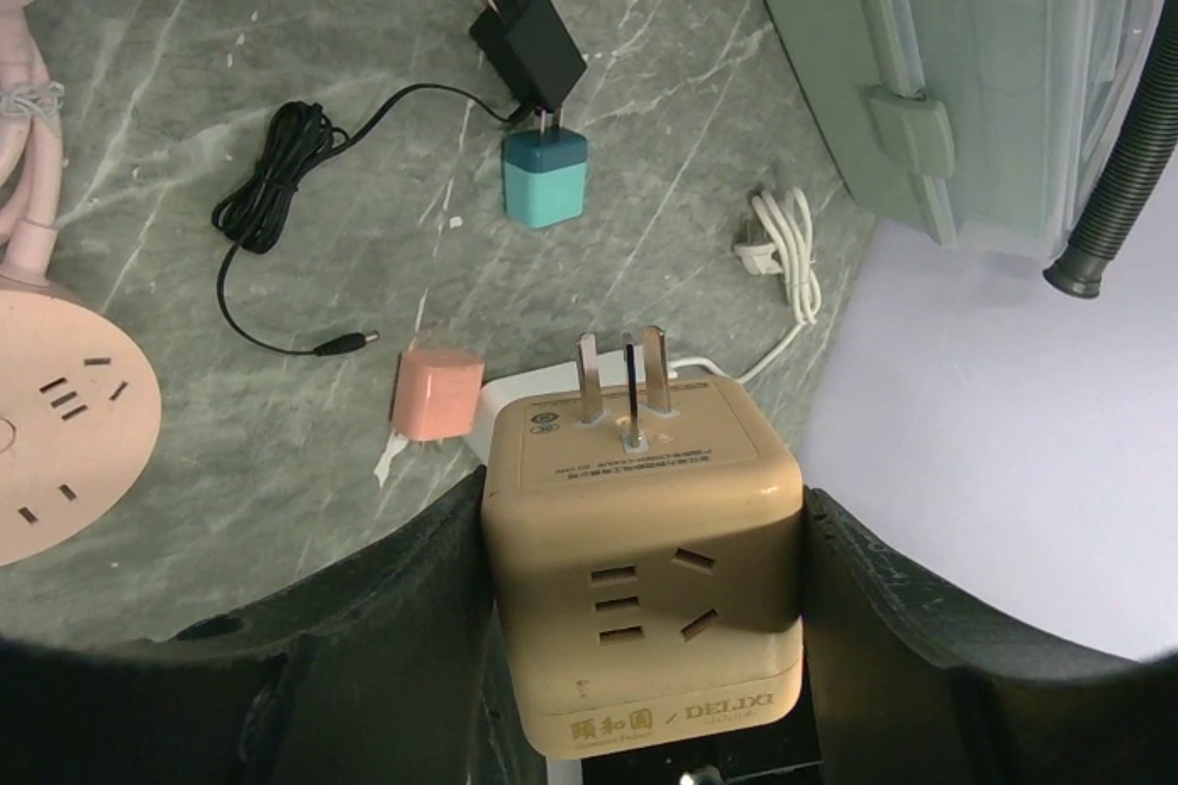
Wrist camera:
If you read the image row by row starting at the top edge, which of the tan plug adapter or the teal charger comes up first?
Answer: the teal charger
Using the usual image convention with the origin at the top-left corner, which has a smaller row index: the tan plug adapter or the teal charger?
Answer: the teal charger
